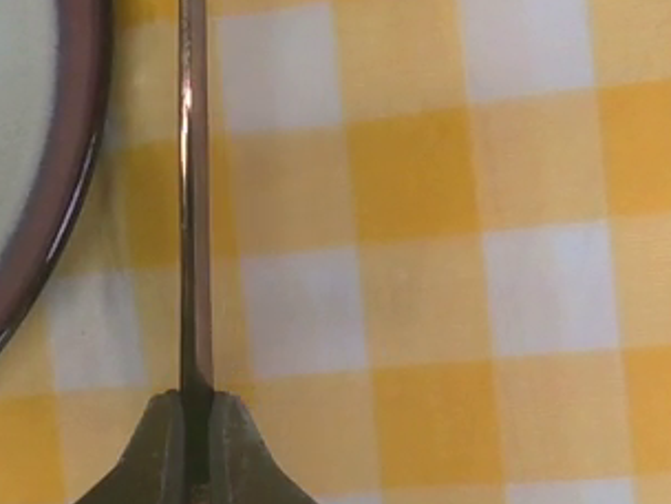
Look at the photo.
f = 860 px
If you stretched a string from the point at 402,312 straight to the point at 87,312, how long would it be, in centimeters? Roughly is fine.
7 centimeters
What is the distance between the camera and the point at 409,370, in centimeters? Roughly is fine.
18 centimeters
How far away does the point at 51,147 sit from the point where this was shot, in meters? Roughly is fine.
0.18 meters
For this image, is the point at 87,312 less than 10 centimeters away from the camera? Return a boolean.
false
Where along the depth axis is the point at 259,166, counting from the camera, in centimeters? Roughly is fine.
18 centimeters
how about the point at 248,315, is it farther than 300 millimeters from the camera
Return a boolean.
false
